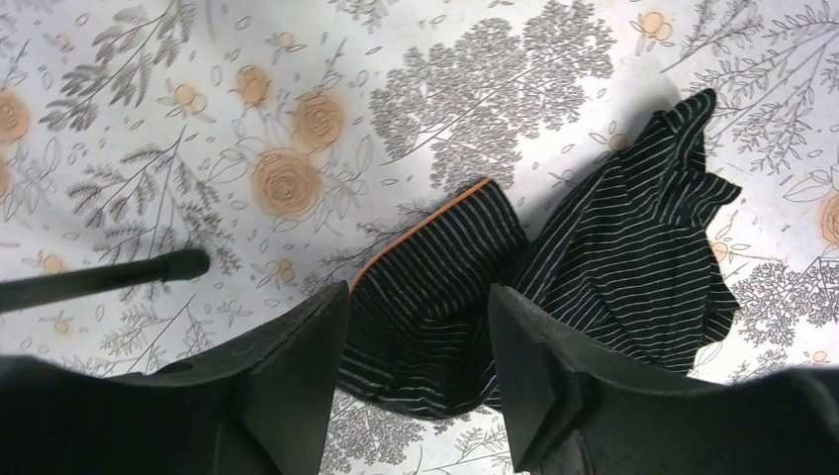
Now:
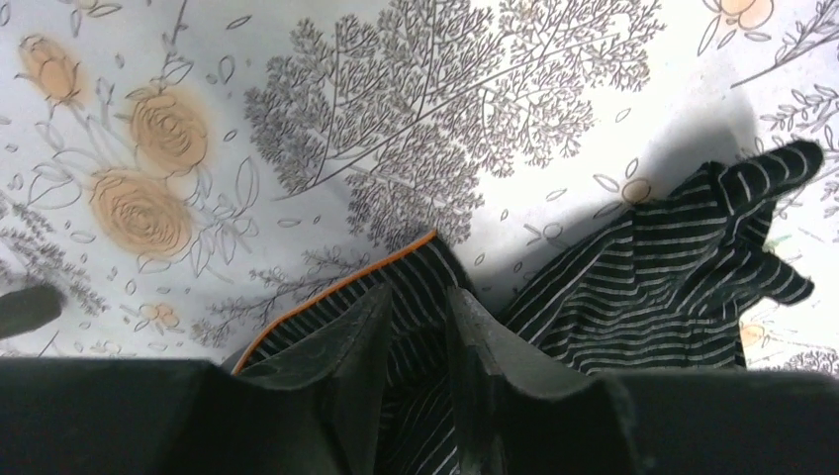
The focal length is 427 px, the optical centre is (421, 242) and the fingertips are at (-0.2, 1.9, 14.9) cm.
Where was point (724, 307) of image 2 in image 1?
[692, 217]
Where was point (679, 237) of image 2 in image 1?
[649, 155]
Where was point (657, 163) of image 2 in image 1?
[628, 123]
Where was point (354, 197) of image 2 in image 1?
[436, 159]
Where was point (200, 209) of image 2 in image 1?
[328, 175]
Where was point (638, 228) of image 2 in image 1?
[623, 160]
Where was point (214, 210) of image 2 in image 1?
[338, 175]
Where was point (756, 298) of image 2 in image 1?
[713, 211]
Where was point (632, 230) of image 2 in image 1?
[619, 162]
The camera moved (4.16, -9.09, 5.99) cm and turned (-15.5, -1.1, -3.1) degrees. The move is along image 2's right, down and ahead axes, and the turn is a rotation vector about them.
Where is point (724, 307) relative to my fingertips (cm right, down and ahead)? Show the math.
Same point in image 1: (692, 217)
Lens distortion: small
Without the rotation = (692, 217) rotated by (15.5, 1.1, 3.1) degrees = (722, 112)
Shift in y = 112 - 307 = -195 px
Pixels from centre = 112 - 242 = -130 px
Depth = (focal length * move down - pixels from centre * move ahead) / shift = (427 * (-9.09) - (-130) * 5.99) / (-195) = (-3881.43 - (-778.7)) / (-195) = -3102.73 / (-195) = 15.9 cm
Right of the camera: about 11.5 cm
Down from the camera: about 2.5 cm
Offset = (right, down, depth) - fingertips = (11.5, 2.5, 15.9) - (-0.2, 1.9, 14.9) = (11.7, 0.6, 1.0) cm
Would closing now pinch that exact spot? no
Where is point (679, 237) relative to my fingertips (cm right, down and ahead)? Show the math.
Same point in image 1: (649, 155)
Lens distortion: small
Without the rotation = (649, 155) rotated by (15.5, 1.1, 3.1) degrees = (690, 37)
Shift in y = 37 - 237 = -200 px
Pixels from centre = 37 - 242 = -205 px
Depth = (focal length * move down - pixels from centre * move ahead) / shift = (427 * (-9.09) - (-205) * 5.99) / (-200) = (-3881.43 - (-1227.95)) / (-200) = -2653.48 / (-200) = 13.3 cm
Right of the camera = (x - centre x) * depth / focal length = (679 - 421) * 13.3 / 427 = 8.0 cm
Down from the camera = (y - centre y) * depth / focal length = (237 - 242) * 13.3 / 427 = -0.2 cm
Offset = (right, down, depth) - fingertips = (8.0, -0.2, 13.3) - (-0.2, 1.9, 14.9) = (8.2, -2.1, -1.6) cm
Would closing now pinch that exact spot? no
